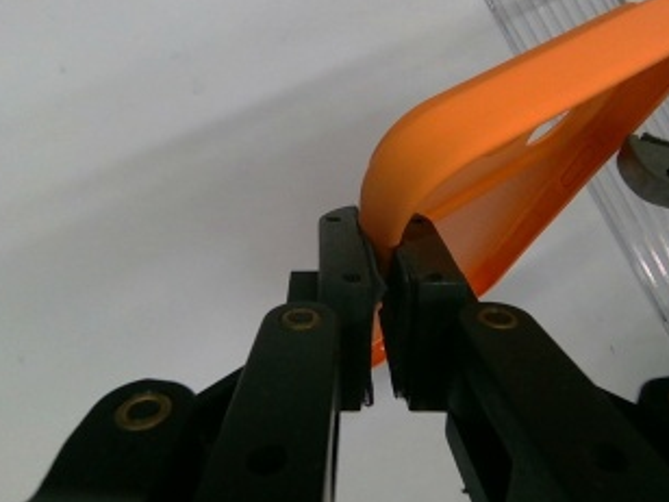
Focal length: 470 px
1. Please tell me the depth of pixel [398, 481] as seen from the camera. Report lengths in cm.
24.3cm
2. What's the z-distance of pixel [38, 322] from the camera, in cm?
21.9cm
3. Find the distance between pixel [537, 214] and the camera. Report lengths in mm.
177mm
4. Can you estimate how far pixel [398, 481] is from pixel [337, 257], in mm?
194mm
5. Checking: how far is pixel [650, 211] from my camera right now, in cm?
28.8cm
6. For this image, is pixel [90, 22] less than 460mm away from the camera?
Yes
